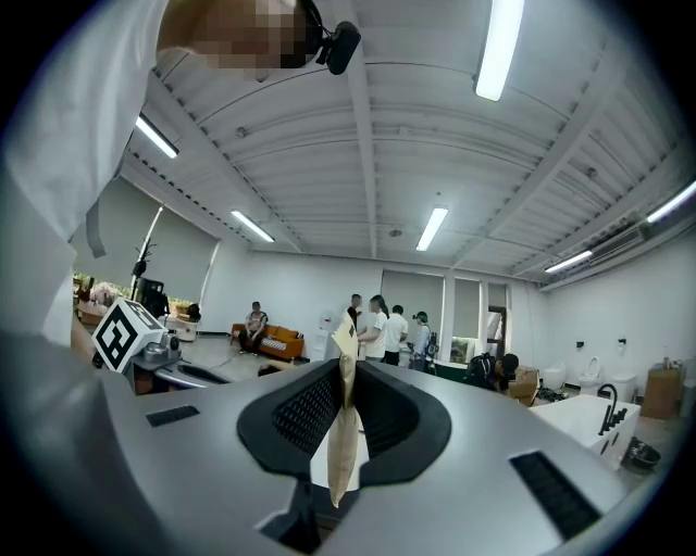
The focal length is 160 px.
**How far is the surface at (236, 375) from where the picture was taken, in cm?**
195.1cm

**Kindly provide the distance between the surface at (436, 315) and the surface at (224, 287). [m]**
5.458m

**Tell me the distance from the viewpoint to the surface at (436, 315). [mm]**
3517mm

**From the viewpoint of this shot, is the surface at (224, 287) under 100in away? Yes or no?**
no

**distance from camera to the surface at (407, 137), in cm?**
123.0cm

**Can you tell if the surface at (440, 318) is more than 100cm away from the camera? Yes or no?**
yes

